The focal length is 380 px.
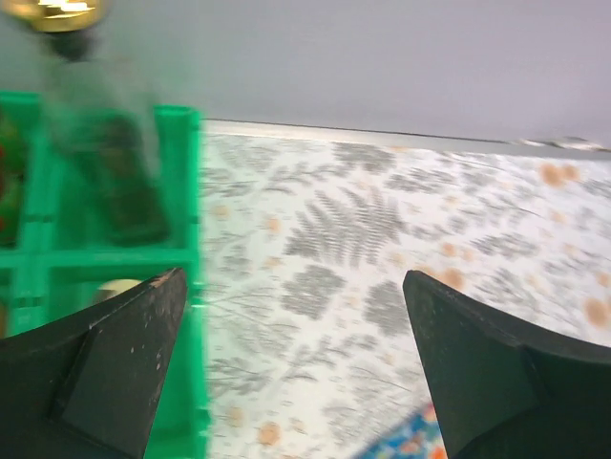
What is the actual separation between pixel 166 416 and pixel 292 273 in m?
0.179

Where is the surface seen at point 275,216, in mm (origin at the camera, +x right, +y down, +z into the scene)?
(-25, -18, 419)

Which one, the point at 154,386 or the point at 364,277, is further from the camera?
the point at 364,277

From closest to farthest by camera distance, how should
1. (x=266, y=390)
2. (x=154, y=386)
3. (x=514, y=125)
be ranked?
(x=154, y=386) → (x=266, y=390) → (x=514, y=125)

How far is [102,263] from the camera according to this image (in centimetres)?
27.9

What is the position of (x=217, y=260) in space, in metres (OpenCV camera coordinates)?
(-0.083, 0.028, 0.387)

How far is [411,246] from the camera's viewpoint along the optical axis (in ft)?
1.487

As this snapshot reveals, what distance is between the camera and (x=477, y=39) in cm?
37.0

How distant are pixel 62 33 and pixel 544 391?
0.194 m

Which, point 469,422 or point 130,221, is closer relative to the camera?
point 469,422

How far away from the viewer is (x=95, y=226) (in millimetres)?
361

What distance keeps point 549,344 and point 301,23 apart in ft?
1.090

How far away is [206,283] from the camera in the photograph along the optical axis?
37.7cm

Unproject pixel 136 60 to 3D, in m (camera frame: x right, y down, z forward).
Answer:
(-0.150, -0.160, 0.345)

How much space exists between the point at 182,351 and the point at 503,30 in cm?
43.7

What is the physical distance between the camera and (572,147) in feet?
1.958

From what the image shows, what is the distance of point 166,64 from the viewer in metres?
0.357

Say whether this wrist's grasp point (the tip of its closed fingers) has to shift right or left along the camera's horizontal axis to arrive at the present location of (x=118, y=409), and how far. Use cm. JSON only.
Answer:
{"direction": "left", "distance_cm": 4.5}

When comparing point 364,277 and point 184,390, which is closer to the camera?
point 184,390

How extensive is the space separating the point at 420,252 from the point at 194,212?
27.7 cm

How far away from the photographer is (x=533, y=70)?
16.69 inches

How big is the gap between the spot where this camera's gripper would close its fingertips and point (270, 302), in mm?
247

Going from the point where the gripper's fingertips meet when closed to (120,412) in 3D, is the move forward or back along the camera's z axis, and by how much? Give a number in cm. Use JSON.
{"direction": "back", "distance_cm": 5.2}

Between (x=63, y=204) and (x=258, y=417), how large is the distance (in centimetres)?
25.5

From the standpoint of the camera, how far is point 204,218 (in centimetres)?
39.7

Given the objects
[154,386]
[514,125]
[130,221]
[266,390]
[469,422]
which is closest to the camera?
[469,422]

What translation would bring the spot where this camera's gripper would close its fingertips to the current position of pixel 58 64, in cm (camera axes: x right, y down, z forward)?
(-10.7, -9.4, 1.7)
